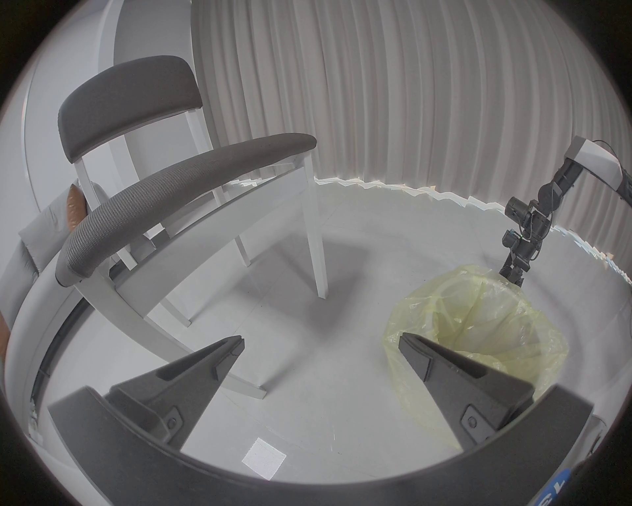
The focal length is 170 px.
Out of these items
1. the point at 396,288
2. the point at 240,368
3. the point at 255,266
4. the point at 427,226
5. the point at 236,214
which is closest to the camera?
the point at 236,214

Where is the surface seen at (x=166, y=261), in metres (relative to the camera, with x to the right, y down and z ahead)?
(-0.140, 0.008, 0.126)

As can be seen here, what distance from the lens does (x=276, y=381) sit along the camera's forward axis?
0.353 m

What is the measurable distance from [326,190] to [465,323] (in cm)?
122.4

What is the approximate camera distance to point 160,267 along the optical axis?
12.2 centimetres

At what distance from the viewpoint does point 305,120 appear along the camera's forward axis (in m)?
1.207

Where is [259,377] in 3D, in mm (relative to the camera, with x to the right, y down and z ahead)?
(-146, 316, 364)

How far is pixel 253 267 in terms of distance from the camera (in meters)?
0.692

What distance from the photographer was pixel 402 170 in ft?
3.633

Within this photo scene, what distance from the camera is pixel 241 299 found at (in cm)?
56.4

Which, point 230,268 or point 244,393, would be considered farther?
point 230,268

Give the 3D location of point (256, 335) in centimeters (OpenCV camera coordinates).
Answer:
(-17.6, 24.2, 45.5)

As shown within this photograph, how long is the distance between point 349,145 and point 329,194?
1.437ft

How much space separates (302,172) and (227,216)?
0.545ft

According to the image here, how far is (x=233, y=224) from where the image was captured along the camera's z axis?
0.189 meters

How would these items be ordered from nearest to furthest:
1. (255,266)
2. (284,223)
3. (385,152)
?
(255,266), (284,223), (385,152)

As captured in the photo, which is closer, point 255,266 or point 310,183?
point 310,183

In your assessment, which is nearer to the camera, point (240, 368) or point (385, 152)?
point (240, 368)

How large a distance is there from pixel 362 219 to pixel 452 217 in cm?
54.7

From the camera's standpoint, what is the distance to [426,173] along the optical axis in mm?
1059

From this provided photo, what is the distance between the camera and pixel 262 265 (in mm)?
691

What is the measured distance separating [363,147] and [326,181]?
1.468ft

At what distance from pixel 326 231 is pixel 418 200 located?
715 mm
